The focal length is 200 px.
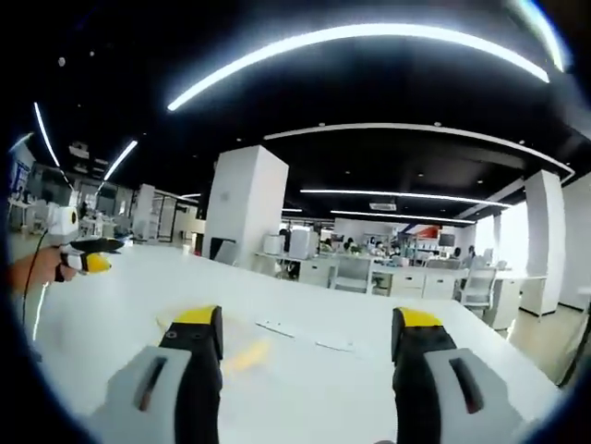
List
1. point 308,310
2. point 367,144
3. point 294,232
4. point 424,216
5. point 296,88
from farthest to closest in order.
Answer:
point 424,216, point 367,144, point 294,232, point 296,88, point 308,310

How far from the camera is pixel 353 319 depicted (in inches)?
22.94

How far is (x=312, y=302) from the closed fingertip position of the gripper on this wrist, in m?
0.672

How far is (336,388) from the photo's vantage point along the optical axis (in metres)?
0.235

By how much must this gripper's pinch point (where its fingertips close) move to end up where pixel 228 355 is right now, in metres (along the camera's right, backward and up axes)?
(-0.164, -0.166, -0.196)

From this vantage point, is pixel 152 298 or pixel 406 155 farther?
pixel 406 155

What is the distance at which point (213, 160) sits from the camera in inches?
157.93

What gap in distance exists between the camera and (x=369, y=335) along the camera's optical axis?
1.499 ft

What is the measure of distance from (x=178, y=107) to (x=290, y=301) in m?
3.096

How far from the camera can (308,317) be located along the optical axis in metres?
0.572

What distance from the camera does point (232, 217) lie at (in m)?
3.163

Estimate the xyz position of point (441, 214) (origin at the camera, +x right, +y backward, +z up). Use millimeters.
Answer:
(3949, -4731, 333)

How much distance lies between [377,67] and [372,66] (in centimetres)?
5.4

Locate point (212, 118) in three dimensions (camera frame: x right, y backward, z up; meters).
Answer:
(-1.572, -2.618, 1.775)

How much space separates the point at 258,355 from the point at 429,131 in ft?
10.883

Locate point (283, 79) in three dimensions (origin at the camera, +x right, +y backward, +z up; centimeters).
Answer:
(-29.9, -190.4, 181.2)

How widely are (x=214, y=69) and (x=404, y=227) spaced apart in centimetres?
546.3

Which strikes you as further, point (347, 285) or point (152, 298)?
point (347, 285)

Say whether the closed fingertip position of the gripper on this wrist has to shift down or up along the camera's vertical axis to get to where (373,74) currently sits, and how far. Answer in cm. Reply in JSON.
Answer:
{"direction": "up", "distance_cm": 180.7}

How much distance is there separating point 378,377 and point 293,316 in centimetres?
35.1

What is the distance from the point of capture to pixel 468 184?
341.4cm

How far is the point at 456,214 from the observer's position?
461.4 cm

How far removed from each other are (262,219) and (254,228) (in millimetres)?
283

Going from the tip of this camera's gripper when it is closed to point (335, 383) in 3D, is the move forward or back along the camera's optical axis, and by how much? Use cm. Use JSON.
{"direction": "forward", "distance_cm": 12.3}

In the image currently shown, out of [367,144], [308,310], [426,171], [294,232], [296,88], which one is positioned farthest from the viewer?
[426,171]

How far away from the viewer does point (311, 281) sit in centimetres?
246.0

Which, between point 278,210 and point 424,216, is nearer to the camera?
point 278,210
